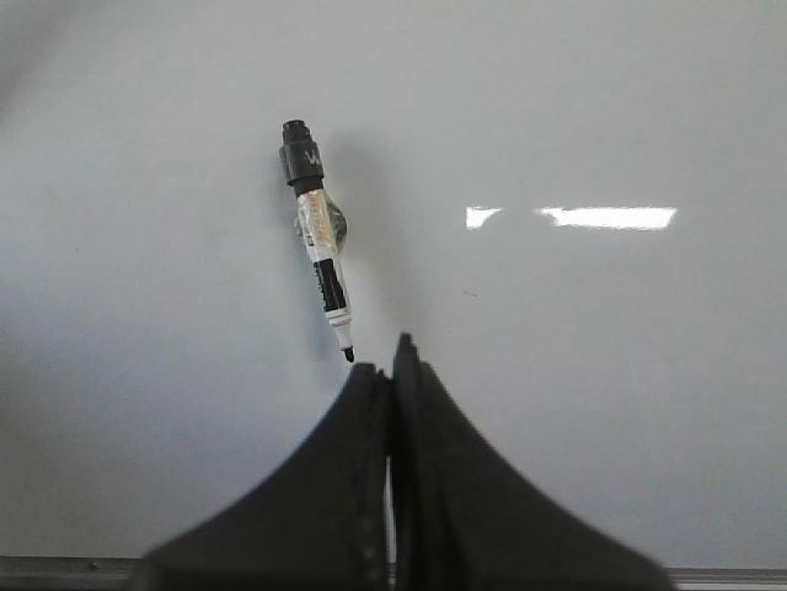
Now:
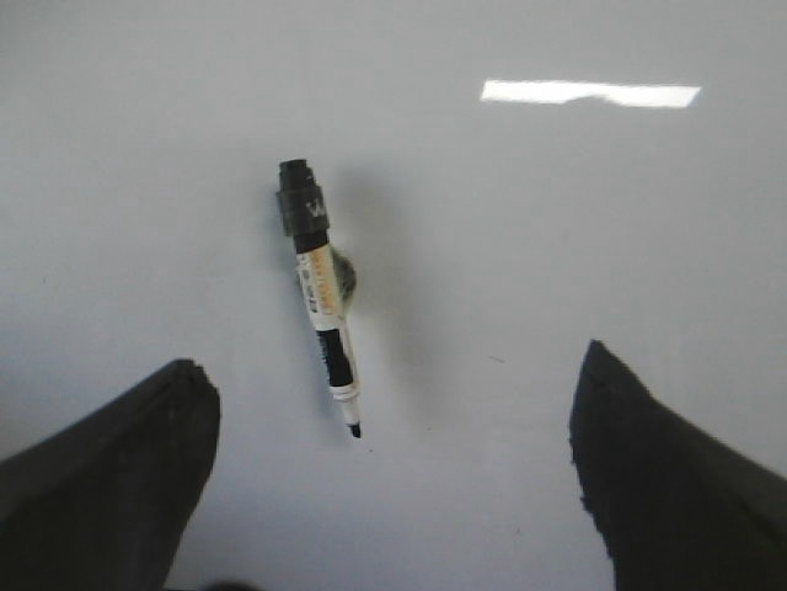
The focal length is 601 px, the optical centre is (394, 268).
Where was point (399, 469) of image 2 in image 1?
hidden
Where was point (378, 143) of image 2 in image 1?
[361, 115]
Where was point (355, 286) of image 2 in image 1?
[346, 231]
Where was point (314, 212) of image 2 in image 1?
[311, 160]
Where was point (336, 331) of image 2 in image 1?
[330, 261]
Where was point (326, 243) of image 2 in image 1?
[321, 187]
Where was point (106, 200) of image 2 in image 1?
[136, 172]
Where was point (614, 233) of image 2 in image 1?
[558, 178]
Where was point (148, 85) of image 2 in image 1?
[176, 79]
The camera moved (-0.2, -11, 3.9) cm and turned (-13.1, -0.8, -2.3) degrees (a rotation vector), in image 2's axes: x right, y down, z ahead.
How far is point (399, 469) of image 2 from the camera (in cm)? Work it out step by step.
In image 1: hidden, so can't triangulate
Depth by eye ≈ 32.7 cm
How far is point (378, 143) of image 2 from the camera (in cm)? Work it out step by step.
In image 1: (361, 115)
Lens distortion: small
Corrected for the turn = (361, 115) rotated by (13.1, 0.8, 2.3) degrees = (376, -44)
Parallax in y = -44 - 143 = -187 px
Pixels from centre = -44 - 268 = -312 px
Depth = (focal length * move down - pixels from centre * move ahead) / parallax = (601 * (-11) - (-312) * 3.9) / (-187) = (-6611 - (-1216.8)) / (-187) = -5394.2 / (-187) = 28.8 cm
